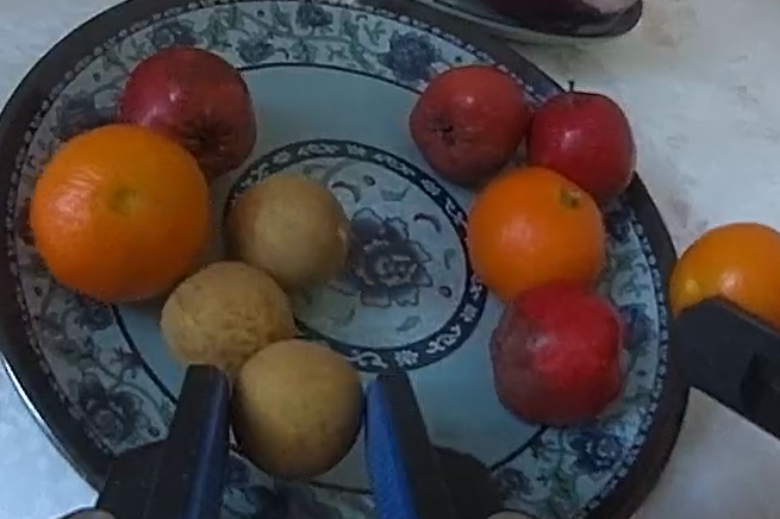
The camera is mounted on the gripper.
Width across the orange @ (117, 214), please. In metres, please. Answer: roughly 0.03 m
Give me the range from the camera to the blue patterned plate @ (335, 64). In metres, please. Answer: roughly 0.21 m
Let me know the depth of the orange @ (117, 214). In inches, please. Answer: roughly 5 in
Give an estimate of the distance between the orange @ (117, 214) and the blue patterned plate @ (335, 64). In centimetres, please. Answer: roughly 10 cm
